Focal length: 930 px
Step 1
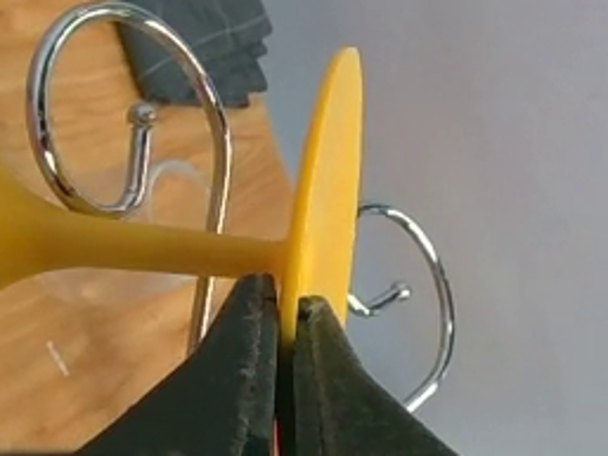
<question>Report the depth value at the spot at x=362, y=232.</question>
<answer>~97.3cm.</answer>
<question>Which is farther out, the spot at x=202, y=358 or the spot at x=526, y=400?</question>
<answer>The spot at x=526, y=400.</answer>
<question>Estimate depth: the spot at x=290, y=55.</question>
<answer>~94.2cm.</answer>
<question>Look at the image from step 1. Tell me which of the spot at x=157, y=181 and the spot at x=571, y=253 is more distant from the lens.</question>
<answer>The spot at x=571, y=253.</answer>
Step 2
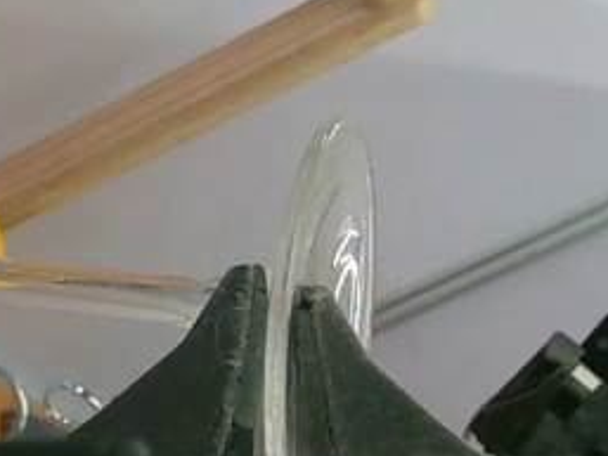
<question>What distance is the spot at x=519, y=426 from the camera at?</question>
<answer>~53.3cm.</answer>
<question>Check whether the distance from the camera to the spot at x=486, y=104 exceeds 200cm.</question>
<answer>No.</answer>
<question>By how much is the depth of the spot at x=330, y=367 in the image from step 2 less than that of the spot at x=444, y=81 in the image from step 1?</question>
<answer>78.6cm.</answer>
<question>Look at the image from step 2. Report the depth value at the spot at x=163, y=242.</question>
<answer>~95.1cm.</answer>
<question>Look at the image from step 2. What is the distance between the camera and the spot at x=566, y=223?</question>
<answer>~109.2cm.</answer>
